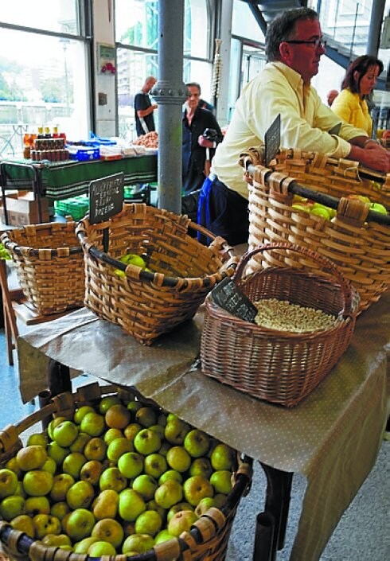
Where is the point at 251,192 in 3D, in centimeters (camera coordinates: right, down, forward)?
(14, -22, 122)

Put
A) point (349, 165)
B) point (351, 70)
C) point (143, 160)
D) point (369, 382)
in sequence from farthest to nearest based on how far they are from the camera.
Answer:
point (143, 160)
point (351, 70)
point (349, 165)
point (369, 382)

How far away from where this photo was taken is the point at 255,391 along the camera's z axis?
0.93 meters

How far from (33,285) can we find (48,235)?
30cm

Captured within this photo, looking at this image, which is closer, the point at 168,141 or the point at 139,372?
the point at 139,372

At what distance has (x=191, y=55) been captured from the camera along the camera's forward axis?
793 cm

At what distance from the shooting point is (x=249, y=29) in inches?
340

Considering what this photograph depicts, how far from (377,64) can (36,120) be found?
13.2 feet

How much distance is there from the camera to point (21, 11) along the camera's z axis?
202 inches

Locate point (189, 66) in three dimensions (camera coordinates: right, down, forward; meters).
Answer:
(-0.10, -3.51, 7.98)

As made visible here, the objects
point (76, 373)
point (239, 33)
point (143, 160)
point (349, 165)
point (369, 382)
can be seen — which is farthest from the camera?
point (239, 33)

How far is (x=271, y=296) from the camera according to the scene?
3.87 feet

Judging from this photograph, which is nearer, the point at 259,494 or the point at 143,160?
the point at 259,494

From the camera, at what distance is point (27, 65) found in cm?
541

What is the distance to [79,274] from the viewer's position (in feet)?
6.29

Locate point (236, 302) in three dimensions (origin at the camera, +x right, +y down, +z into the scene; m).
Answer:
(0.08, 0.04, 0.98)

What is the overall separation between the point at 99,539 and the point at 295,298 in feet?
2.16

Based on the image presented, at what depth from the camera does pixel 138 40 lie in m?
6.55

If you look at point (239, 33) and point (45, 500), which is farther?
point (239, 33)

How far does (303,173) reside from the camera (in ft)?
4.47

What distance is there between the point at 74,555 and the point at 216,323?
1.51 feet

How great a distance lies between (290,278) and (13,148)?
523 centimetres

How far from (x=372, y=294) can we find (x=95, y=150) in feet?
10.2
